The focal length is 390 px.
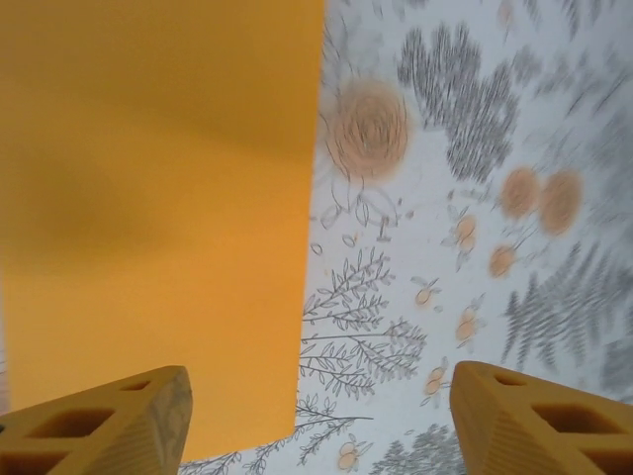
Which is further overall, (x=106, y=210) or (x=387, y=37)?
(x=387, y=37)

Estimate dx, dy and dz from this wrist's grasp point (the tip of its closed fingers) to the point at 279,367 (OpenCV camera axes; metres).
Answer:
(-0.016, 0.019, 0.067)

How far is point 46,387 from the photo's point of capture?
4.80 inches

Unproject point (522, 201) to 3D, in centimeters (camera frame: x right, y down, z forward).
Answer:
(11.9, -2.0, 21.8)

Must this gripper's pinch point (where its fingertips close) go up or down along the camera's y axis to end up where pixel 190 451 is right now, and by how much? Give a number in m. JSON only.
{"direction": "down", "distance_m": 0.046}

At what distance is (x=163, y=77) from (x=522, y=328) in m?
0.245

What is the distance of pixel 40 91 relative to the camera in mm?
106

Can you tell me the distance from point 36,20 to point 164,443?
111 mm

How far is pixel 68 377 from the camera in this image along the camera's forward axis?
0.124m

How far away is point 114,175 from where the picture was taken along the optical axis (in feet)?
0.386

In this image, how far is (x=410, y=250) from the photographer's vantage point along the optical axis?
0.619ft

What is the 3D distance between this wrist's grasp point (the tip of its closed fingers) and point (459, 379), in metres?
0.032

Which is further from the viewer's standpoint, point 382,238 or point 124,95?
point 382,238

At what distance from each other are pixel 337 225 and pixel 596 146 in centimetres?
18.8

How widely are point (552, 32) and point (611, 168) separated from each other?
0.108 meters

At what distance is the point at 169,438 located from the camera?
0.083 metres

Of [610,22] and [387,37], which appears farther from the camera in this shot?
[610,22]

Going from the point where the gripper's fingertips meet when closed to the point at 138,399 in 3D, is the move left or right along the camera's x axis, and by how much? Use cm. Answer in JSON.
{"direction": "left", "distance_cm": 3.5}

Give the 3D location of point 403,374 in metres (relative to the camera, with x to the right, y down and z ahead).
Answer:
(0.048, 0.072, 0.206)

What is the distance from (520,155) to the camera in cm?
20.9

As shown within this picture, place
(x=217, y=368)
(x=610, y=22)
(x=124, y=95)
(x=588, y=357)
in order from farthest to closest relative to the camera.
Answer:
(x=588, y=357) > (x=610, y=22) > (x=217, y=368) > (x=124, y=95)

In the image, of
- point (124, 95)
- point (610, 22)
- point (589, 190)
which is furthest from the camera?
point (589, 190)

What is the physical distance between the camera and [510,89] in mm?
195

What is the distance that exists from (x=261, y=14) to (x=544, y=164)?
17.9 centimetres

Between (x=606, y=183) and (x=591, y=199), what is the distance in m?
0.017

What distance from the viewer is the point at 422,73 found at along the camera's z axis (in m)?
0.169

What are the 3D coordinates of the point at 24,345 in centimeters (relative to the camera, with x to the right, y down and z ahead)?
(-8.8, 3.3, 11.7)
